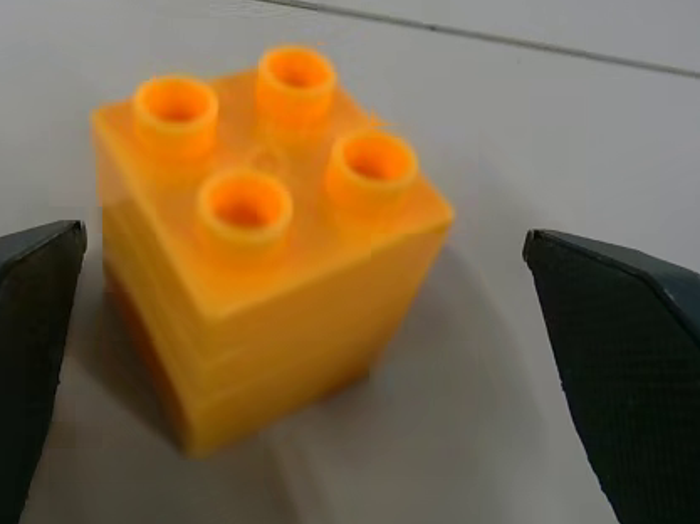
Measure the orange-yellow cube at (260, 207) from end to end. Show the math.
True size ≈ 5.1 cm
Edge pixels: (201, 80), (344, 384)
Size in the image = √((344 - 201)² + (384 - 80)²) = 336 px
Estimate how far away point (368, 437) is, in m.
0.101
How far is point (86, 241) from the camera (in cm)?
10.6
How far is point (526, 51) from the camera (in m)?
0.176
